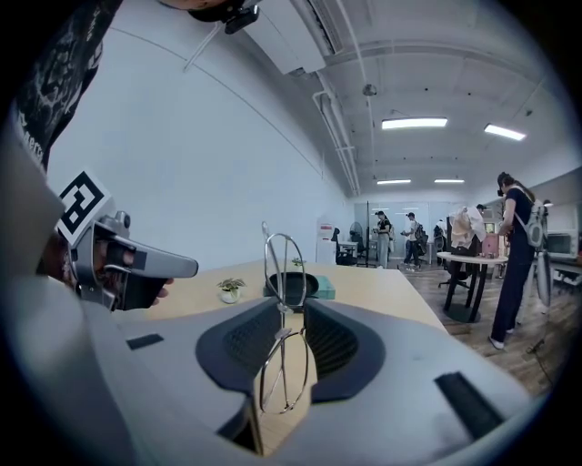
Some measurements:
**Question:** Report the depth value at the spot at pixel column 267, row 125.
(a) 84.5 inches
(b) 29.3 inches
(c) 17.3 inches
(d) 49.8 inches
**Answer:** d

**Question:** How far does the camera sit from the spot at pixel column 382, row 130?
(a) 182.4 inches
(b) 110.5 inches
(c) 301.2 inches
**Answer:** b

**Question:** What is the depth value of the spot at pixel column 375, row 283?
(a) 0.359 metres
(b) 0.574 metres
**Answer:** b

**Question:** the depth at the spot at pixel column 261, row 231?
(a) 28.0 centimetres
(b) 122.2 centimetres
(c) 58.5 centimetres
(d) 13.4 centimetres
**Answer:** b

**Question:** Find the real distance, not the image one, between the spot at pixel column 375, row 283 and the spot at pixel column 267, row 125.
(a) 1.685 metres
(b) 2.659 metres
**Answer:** a

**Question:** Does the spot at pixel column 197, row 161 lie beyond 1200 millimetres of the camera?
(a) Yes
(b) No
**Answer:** b

